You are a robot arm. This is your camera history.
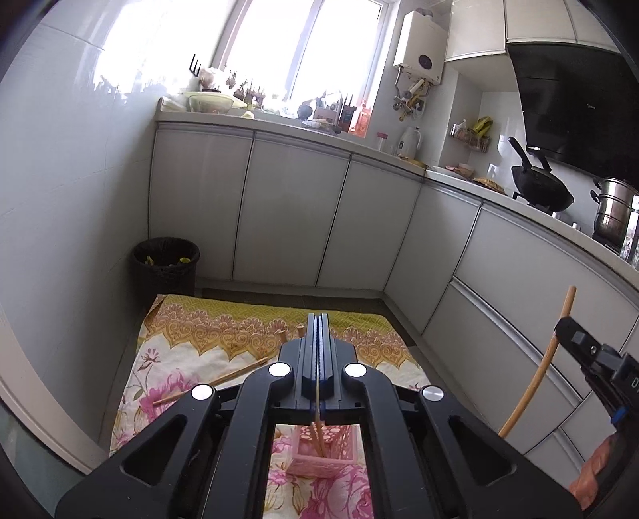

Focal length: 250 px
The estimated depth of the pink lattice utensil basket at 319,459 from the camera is two hundred eleven millimetres.
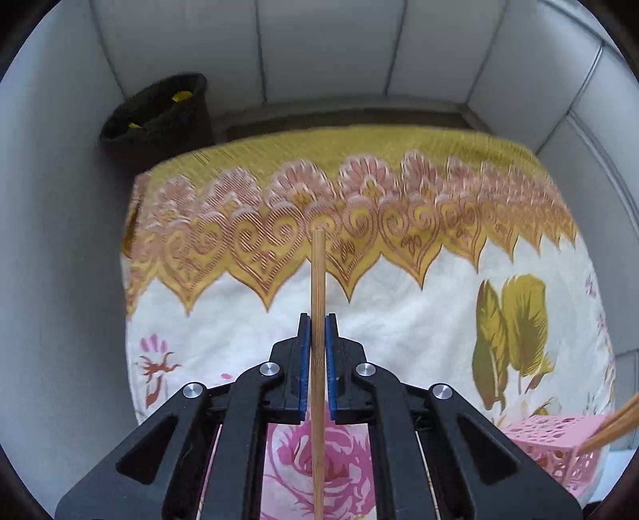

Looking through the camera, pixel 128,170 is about four hundred fifty-three millimetres away.
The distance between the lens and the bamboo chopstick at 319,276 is one hundred thirty-one millimetres.
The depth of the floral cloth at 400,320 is one hundred eighty-two millimetres.
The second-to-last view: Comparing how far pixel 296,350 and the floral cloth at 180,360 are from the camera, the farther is the floral cloth at 180,360.
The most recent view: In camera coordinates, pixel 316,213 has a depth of two hundred seven millimetres.
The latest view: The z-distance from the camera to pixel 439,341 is one hundred seventy-seven millimetres.
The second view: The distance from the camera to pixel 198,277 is one hundred eighty-one millimetres.
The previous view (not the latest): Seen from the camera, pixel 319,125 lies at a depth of one thousand two hundred forty-three millimetres.
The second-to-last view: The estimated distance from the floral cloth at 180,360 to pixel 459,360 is nine hundred twenty-five millimetres.
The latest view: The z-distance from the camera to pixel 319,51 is five hundred six millimetres.
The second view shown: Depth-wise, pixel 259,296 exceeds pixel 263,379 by one hundred seventeen millimetres.
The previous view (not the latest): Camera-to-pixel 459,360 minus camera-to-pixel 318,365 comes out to seven hundred eleven millimetres.
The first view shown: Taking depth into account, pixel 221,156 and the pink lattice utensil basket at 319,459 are nine hundred thirty-seven millimetres apart.
